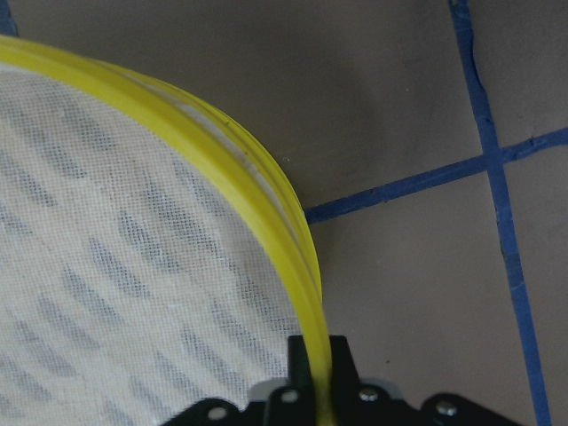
Say the depth of the point at (x=87, y=403). I need it in centimetres.
=> Around 18 cm.
The point at (x=373, y=278) is how far from the point at (x=132, y=300) in centimetres?
=> Around 15 cm.
How far would I have to move to get from the point at (x=13, y=179) to the point at (x=399, y=30) in a straight line in centimetres?
=> Around 20 cm.
Check whether the distance from the camera to the point at (x=13, y=179) exceeds 7 cm. Write 1 for yes and 0 for no.
=> 1
How far does the point at (x=217, y=233) lie from the point of view of this shot in centimetres?
=> Around 16 cm.
What distance separates the point at (x=33, y=220) from the camera in centimetres?
=> Around 16 cm.
Which object, the point at (x=373, y=278) or the point at (x=132, y=300), has more distance to the camera?
=> The point at (x=373, y=278).
